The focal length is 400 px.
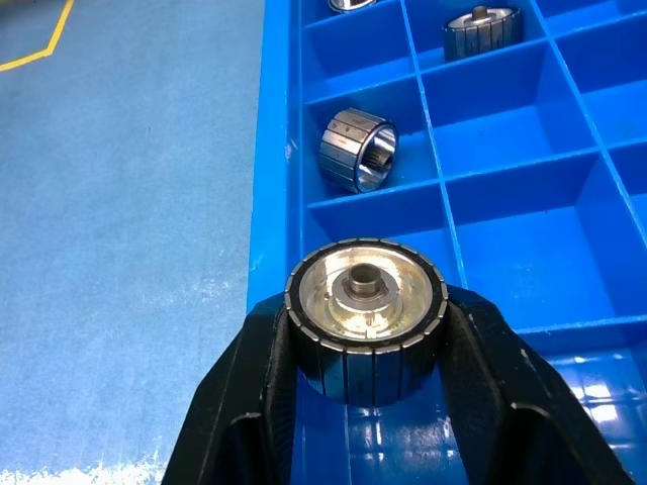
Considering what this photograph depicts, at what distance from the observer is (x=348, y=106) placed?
7.15 inches

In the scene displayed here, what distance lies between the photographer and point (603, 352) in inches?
5.05

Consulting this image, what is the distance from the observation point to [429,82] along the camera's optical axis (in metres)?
0.171

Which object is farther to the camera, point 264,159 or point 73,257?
point 73,257

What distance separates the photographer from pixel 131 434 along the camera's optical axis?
0.171m

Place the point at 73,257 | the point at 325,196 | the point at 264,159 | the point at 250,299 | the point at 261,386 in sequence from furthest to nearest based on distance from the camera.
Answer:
the point at 73,257, the point at 325,196, the point at 264,159, the point at 250,299, the point at 261,386

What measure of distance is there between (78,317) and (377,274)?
0.621ft

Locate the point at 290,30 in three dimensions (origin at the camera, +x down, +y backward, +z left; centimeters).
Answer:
(-9.8, -18.0, 1.5)

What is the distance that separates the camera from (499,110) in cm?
18.3

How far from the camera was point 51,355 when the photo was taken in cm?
20.5

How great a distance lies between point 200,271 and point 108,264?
0.062 m

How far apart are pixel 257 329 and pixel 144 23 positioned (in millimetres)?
362

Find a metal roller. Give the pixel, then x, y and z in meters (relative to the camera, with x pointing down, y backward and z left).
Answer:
(366,289), at (0.010, -0.090, -0.010)

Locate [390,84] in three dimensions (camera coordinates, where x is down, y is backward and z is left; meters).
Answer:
(-0.070, -0.172, -0.029)

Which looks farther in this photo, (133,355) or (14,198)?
(14,198)

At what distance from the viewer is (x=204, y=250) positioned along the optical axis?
0.208 metres

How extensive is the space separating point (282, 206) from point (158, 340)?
0.109 m

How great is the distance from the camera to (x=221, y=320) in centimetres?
18.5
